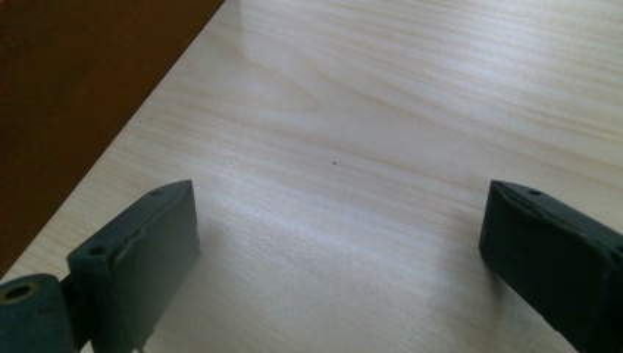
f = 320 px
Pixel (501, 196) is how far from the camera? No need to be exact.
Approx. 80 millimetres
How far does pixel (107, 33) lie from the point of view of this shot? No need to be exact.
Approx. 118 millimetres
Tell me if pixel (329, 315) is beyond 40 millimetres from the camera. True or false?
True
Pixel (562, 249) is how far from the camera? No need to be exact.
Approx. 64 millimetres
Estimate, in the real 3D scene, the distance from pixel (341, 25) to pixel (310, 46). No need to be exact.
Approx. 21 millimetres
